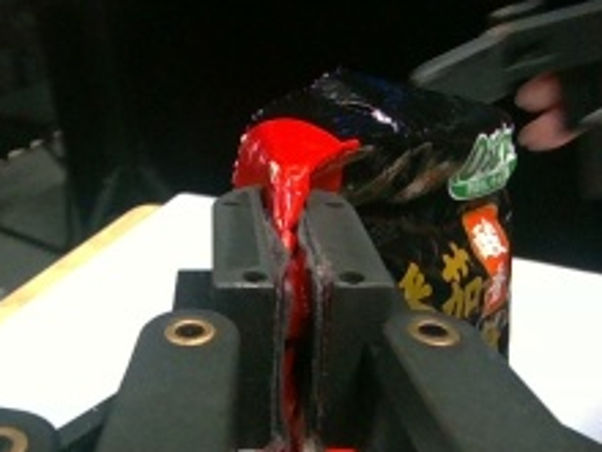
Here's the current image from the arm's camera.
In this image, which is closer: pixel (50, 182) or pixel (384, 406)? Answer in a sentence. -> It looks like pixel (384, 406) is nearer.
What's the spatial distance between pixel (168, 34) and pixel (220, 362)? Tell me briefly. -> Just about 148.1 cm.
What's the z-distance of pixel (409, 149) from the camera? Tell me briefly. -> 11.9 cm.
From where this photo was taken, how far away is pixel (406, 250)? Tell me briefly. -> 12.8 cm.
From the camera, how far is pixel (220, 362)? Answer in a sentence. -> I'd estimate 6.6 cm.
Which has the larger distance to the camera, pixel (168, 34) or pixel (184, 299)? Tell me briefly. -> Farther: pixel (168, 34)
